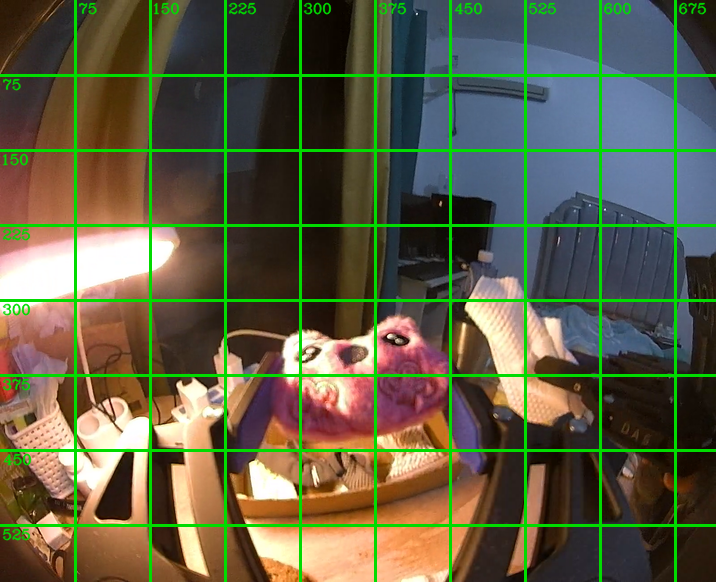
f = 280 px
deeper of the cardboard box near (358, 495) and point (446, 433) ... point (446, 433)
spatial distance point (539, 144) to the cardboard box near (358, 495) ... 226 cm
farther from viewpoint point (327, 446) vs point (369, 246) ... point (369, 246)
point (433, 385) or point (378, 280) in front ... point (433, 385)
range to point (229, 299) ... 72 cm
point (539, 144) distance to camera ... 149 cm
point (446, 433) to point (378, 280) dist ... 76 cm
